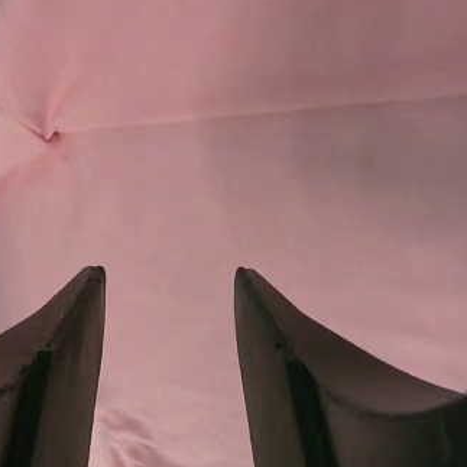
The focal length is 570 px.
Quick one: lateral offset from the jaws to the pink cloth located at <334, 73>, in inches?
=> Right: 1.9 inches.
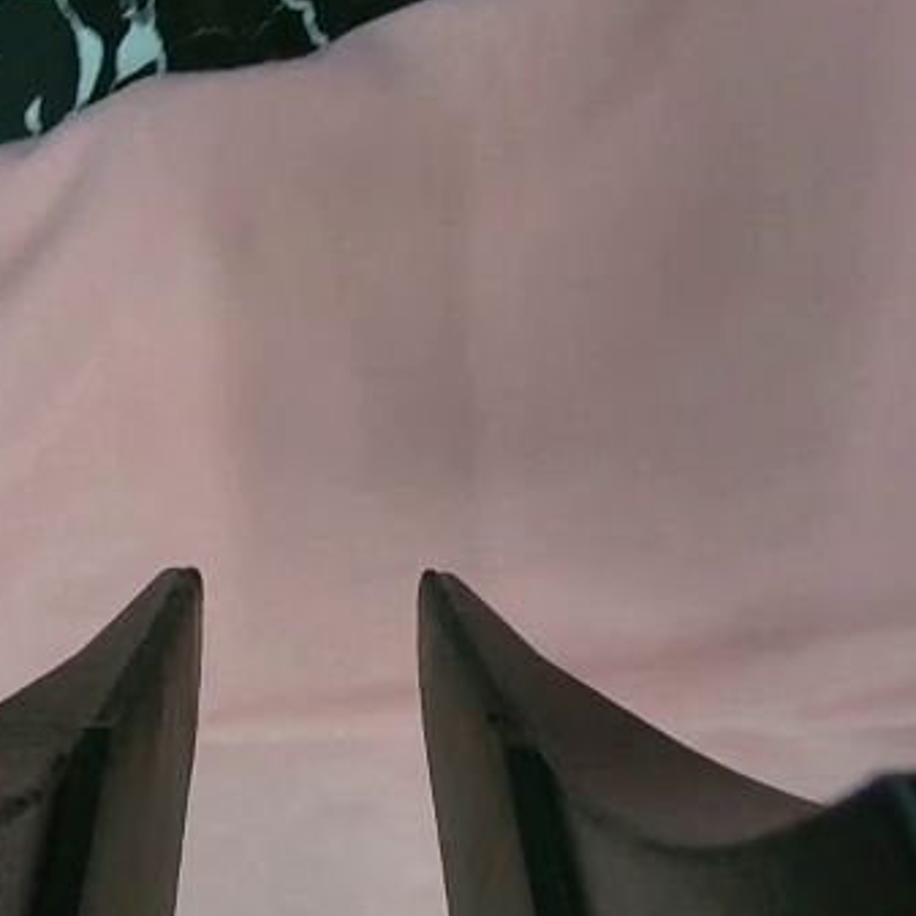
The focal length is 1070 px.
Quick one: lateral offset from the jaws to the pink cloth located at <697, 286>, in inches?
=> Right: 2.3 inches.
